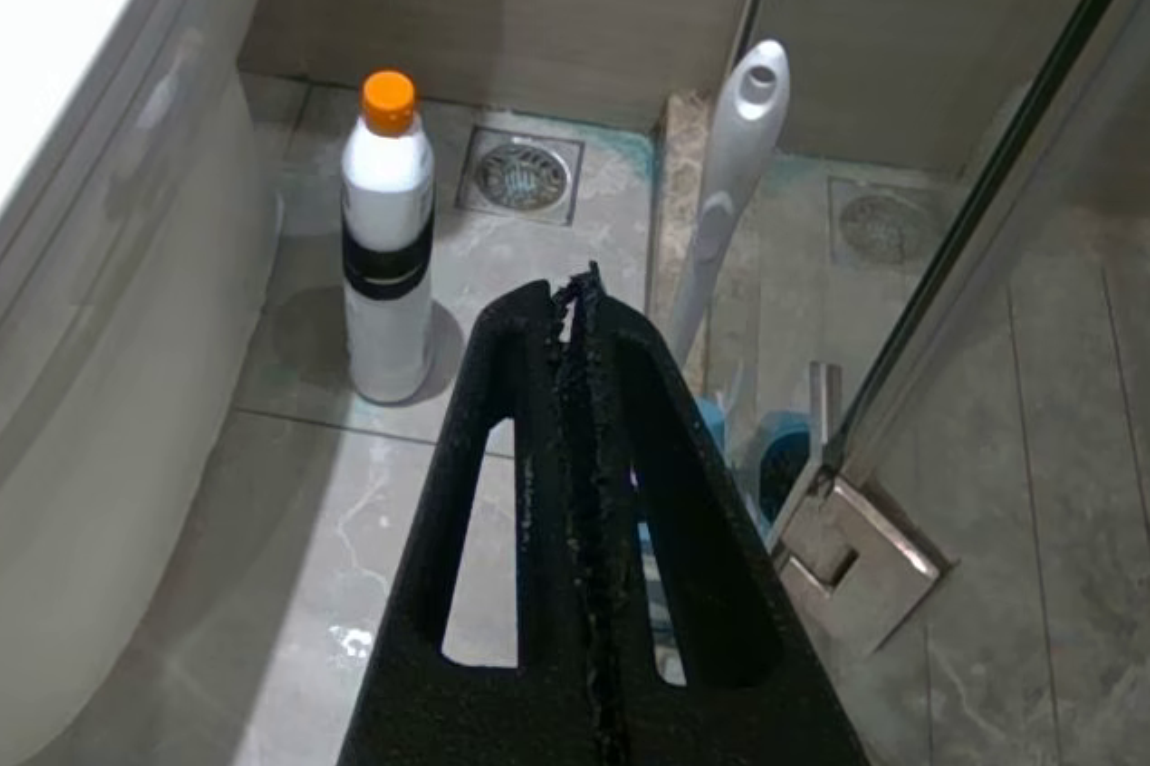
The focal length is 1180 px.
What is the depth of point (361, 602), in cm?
79.5
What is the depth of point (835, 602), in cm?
52.4
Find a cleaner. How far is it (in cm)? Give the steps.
Pixel: (386, 245)
Endpoints: (343, 237), (431, 237)
Size in the image = 431 - 343 = 88 px
Physical size: about 5.7 cm
Distance from the camera = focal length * physical size / size in the image = 1180 * 5.7 / 88 = 76.4 cm
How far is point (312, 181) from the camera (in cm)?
101.7
